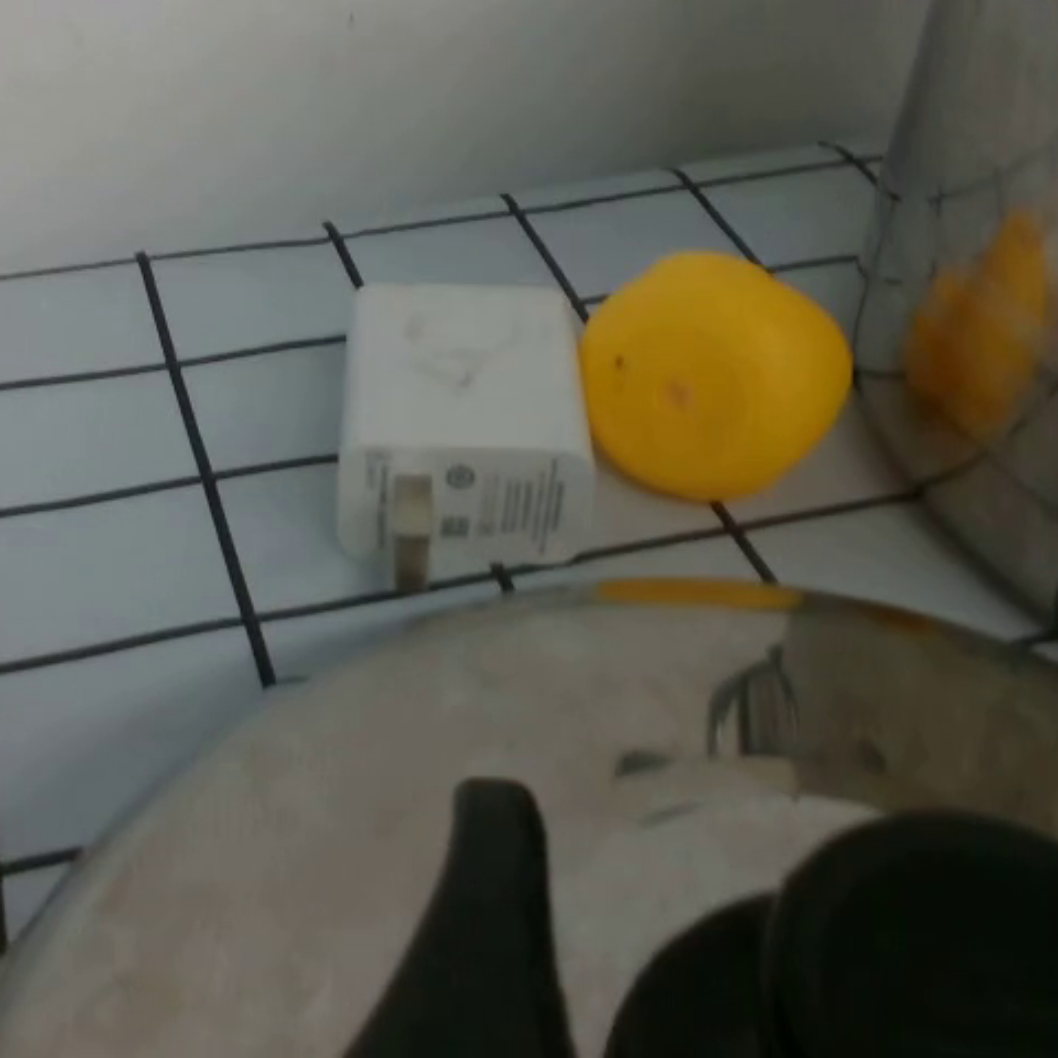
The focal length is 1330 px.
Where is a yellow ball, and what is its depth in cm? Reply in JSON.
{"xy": [713, 371], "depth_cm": 29.4}
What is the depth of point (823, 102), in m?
0.444
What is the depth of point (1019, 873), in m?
0.127
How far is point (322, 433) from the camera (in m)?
0.343
